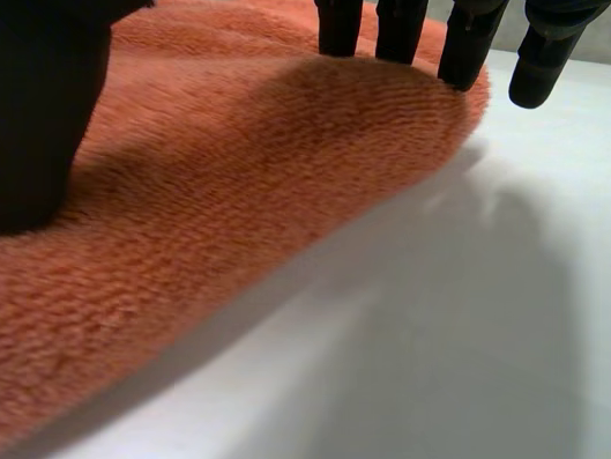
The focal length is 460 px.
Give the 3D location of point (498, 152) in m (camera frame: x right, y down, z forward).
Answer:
(0.100, -0.040, 0.234)

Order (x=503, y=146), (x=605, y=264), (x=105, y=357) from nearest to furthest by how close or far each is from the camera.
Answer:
(x=105, y=357)
(x=605, y=264)
(x=503, y=146)

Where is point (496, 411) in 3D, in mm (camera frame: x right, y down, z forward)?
(41, 39, 95)

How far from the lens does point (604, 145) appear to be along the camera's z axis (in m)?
0.247

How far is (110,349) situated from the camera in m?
0.087

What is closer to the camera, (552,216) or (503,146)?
(552,216)

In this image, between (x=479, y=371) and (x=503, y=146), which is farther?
(x=503, y=146)

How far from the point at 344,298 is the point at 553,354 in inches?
2.18

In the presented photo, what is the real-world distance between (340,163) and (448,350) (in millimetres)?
59

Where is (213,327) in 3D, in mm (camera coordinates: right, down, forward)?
(-25, 26, 121)

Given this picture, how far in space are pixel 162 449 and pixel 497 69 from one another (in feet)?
1.483

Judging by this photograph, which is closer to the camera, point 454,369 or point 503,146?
point 454,369

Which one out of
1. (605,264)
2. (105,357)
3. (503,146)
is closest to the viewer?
(105,357)

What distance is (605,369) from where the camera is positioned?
105 mm

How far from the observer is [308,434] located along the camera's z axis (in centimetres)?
9.3

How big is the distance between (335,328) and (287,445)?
0.036m

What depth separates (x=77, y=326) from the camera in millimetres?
90

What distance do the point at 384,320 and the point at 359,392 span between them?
25 mm

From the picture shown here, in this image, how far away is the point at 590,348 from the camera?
0.364ft

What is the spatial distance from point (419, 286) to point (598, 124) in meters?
0.228

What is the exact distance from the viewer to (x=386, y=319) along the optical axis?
12.2 cm

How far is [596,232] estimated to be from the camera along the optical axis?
16.1cm

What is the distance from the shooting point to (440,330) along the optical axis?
0.119 m
